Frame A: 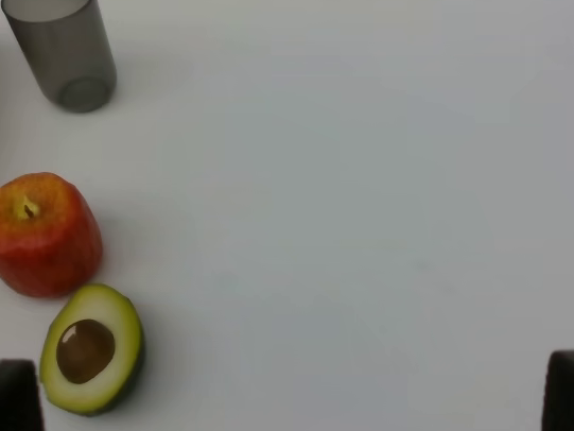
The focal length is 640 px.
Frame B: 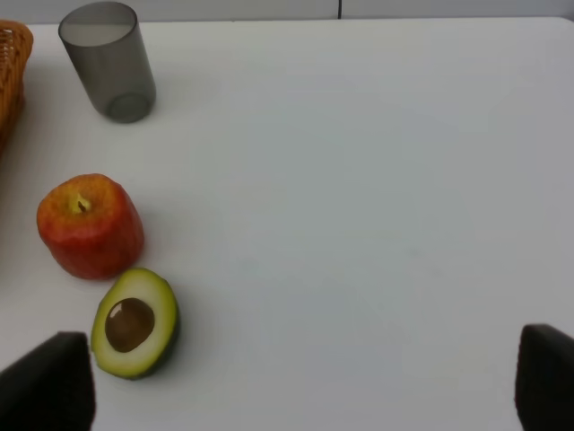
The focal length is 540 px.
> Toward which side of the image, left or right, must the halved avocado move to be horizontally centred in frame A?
right
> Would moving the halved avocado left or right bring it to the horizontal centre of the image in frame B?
right
